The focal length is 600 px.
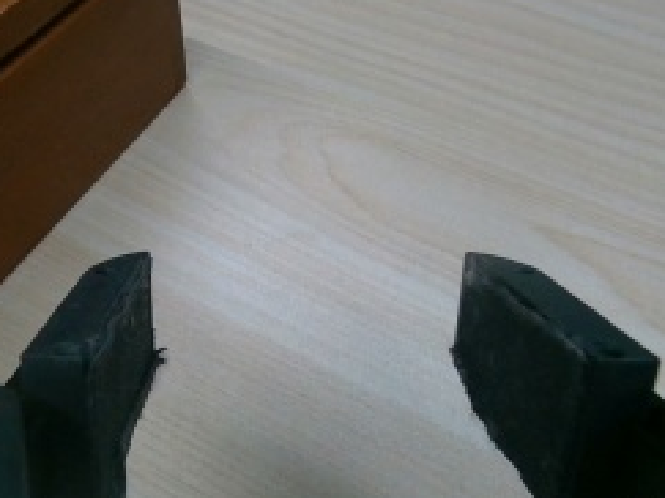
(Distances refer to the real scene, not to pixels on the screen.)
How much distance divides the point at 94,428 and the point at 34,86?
0.100 meters

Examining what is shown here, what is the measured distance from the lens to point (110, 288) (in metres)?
0.080

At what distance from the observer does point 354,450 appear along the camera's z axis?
13.9cm

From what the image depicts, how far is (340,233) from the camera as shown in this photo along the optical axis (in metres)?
0.173

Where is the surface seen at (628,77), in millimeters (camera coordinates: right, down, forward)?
(102, -60, 223)

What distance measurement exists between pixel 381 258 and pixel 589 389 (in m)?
0.101

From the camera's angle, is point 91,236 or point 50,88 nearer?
point 50,88

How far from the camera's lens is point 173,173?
179 millimetres

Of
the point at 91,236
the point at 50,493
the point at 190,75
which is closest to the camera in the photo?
the point at 50,493

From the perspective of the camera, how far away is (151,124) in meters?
0.189

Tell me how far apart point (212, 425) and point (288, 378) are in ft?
0.072

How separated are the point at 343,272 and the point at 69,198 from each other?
0.081 meters

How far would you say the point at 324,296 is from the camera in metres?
0.161

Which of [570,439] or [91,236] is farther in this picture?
[91,236]

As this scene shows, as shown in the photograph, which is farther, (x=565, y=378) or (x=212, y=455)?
(x=212, y=455)

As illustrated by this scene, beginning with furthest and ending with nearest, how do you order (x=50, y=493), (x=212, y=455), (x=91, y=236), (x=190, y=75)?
1. (x=190, y=75)
2. (x=91, y=236)
3. (x=212, y=455)
4. (x=50, y=493)

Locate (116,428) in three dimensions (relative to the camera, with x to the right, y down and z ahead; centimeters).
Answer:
(-2.8, 2.3, 7.3)

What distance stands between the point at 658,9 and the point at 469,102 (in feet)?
0.323

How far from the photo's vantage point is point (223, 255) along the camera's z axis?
16.5 centimetres

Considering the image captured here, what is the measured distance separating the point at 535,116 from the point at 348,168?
0.222 feet

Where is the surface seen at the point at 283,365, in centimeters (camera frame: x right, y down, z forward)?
(-1.3, 2.9, 14.9)

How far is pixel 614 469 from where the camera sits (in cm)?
7.3

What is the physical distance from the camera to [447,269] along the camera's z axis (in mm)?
170
